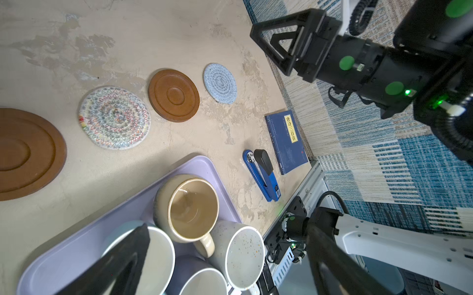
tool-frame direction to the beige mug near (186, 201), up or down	Down.
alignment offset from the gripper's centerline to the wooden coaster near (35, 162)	Left 25.6 centimeters, down 3.2 centimeters.
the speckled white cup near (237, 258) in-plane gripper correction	Right 1.6 centimeters, down 22.7 centimeters.
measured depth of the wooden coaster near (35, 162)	21.8 centimeters.
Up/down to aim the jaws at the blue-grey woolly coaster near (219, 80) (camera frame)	Up.
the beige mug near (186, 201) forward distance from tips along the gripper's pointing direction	16.9 centimeters.
